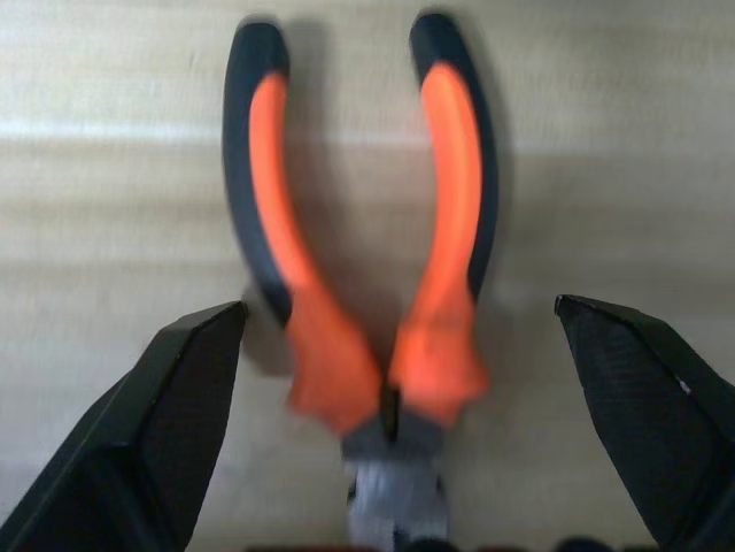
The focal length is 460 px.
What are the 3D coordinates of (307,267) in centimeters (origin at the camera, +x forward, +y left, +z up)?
(9.4, 1.1, 0.2)

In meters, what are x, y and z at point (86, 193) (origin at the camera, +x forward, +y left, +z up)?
(0.107, 0.065, 0.019)

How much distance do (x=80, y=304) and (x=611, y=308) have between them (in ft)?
0.384

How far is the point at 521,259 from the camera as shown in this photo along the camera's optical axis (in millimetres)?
112

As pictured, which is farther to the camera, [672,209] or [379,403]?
[672,209]

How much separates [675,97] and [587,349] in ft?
0.248

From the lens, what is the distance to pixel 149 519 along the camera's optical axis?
2.45 inches

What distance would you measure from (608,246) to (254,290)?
89 mm

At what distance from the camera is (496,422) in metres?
0.106

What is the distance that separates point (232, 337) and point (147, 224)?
4.1 centimetres

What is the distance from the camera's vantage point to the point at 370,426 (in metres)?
0.095

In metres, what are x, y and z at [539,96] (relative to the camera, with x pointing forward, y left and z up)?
(0.114, -0.045, 0.045)

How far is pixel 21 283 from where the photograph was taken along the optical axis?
106 millimetres

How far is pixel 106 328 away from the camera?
0.351 ft

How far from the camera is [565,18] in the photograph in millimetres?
115

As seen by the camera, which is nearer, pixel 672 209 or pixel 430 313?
pixel 430 313

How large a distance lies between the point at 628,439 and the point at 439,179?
6.3 centimetres

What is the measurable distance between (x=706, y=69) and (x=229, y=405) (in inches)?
5.65

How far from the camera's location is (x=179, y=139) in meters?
0.108

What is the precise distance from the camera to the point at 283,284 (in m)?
0.093
